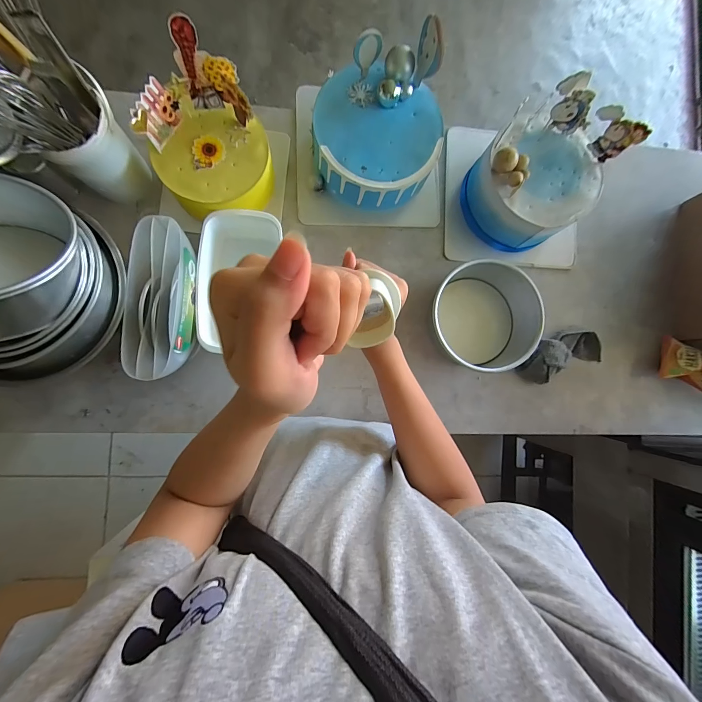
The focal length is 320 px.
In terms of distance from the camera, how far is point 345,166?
51.8 centimetres

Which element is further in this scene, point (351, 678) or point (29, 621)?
point (29, 621)

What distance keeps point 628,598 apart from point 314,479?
2.965 ft

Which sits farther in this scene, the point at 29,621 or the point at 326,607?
the point at 29,621

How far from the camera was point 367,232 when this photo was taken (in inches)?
23.74

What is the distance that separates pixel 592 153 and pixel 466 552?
64.3cm

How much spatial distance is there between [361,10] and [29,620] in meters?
1.938

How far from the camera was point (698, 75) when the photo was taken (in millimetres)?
1415

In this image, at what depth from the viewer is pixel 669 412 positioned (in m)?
0.652

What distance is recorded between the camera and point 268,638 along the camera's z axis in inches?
6.36

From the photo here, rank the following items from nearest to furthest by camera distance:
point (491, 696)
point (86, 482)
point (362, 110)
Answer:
point (491, 696)
point (362, 110)
point (86, 482)

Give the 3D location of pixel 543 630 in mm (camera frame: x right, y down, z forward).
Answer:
(104, 150, 173)

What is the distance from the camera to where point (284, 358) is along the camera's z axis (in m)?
0.125

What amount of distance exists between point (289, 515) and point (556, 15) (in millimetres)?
2290

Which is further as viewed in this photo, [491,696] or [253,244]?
[253,244]

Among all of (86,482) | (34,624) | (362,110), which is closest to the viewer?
(34,624)

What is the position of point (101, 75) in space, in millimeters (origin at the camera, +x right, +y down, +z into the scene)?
(-917, -1012, 1179)

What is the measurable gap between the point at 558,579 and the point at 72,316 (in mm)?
549

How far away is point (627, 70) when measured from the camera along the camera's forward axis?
1432 mm

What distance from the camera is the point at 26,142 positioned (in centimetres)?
40.4

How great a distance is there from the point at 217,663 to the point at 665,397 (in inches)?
33.44

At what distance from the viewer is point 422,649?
16.5 cm

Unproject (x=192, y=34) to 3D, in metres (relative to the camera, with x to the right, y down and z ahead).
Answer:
(-0.203, -0.406, 0.411)
